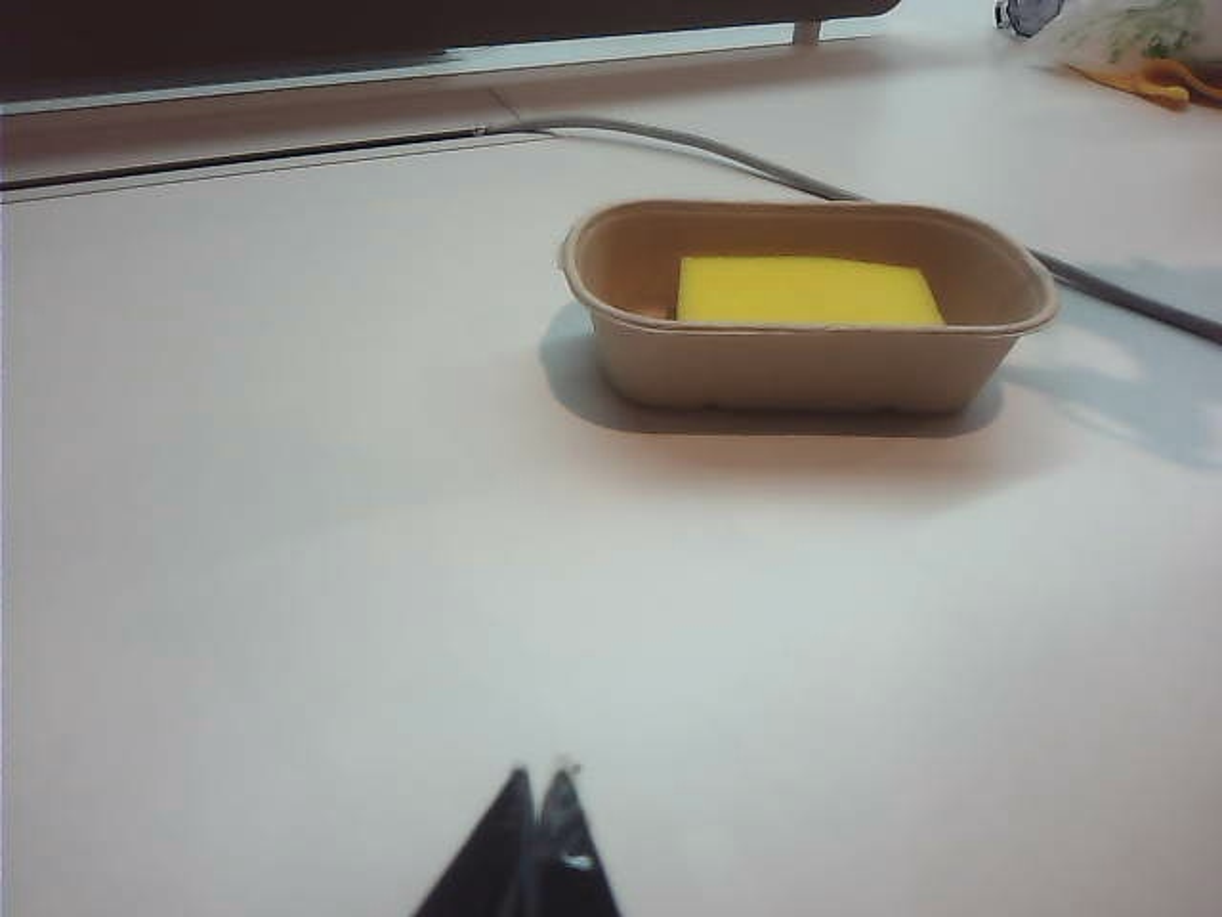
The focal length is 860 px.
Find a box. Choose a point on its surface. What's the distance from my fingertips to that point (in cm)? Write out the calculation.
Where the fingertips would meet: at (542, 808), depth ≈ 9.5 cm
Box: at (802, 365), depth ≈ 31.1 cm
Forward = object depth − fingertip depth = 31.1 − 9.5 = 21.6 cm
Right of the fingertips ≈ 7.2 cm
Down from the fingertips ≈ -7.2 cm
Total distance = √(forward² + right² + down²) = √(21.6² + 7.2² + (-7.2)²) = 23.9 cm
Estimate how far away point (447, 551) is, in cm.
27.8
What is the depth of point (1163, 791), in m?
0.222
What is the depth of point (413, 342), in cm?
37.1
